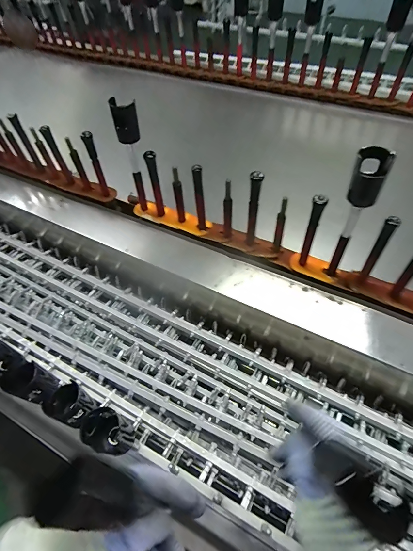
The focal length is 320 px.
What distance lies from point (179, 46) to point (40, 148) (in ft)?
2.289

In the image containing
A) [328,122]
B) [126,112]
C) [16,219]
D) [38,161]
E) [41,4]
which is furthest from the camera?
[41,4]

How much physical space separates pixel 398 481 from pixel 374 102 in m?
0.919

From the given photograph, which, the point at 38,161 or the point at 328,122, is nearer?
the point at 38,161

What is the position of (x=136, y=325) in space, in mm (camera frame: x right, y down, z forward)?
(-146, 105, 667)

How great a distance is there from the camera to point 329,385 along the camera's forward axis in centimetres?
60.4

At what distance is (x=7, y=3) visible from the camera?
1.568 metres

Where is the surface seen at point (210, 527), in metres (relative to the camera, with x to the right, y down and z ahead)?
(0.007, 0.408, 0.517)

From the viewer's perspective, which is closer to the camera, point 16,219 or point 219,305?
point 219,305

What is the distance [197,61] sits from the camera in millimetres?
1102

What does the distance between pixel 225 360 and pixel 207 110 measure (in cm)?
91.4

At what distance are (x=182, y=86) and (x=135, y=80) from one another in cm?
21.6

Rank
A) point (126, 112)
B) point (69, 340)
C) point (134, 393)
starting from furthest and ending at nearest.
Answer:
point (69, 340)
point (134, 393)
point (126, 112)

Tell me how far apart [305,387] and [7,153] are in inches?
35.91

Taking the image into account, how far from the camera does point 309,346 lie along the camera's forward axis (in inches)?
25.69

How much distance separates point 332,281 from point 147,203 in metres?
0.409

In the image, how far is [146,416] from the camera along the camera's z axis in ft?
1.820

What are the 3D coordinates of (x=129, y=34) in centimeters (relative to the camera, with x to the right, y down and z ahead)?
(-28.7, -89.5, 118.5)

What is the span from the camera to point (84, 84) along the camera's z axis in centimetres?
140.0

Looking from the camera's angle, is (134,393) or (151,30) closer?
(134,393)

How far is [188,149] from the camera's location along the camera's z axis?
1.210m

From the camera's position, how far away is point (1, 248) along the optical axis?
84.2 cm

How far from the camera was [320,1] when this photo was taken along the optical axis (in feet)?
2.722
